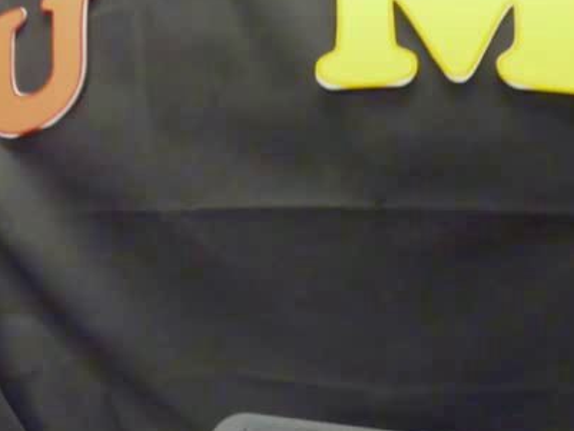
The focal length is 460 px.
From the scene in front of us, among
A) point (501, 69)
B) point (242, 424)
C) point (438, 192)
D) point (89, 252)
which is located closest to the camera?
point (242, 424)

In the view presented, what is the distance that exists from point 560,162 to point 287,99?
33.6cm

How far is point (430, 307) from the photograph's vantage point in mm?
589

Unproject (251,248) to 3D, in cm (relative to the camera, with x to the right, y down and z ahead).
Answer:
(-4.9, 5.0, 63.2)

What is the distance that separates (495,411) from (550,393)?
0.320ft

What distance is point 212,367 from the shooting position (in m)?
0.728

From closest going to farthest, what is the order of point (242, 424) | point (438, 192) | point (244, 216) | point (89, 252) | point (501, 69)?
point (242, 424) → point (501, 69) → point (438, 192) → point (244, 216) → point (89, 252)

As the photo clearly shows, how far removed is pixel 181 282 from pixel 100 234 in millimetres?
162

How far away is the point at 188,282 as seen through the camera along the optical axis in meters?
0.680

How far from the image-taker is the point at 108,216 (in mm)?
676

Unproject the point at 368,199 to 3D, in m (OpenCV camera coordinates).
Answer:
(0.098, -0.023, 0.564)

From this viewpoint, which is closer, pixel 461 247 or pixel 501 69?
pixel 501 69

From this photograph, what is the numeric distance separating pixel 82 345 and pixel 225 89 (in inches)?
23.55

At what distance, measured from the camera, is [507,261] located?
1.769 feet

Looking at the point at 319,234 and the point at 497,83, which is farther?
the point at 319,234

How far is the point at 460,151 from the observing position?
51.3 cm

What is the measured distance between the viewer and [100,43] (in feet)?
1.925

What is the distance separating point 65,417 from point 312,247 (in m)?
0.765

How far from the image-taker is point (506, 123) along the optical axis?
0.487 m

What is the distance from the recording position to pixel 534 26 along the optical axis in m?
0.431

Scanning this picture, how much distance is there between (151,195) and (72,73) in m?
0.263

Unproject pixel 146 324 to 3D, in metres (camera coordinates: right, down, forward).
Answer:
(-0.240, 0.194, 0.731)

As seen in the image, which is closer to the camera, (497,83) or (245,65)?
(497,83)
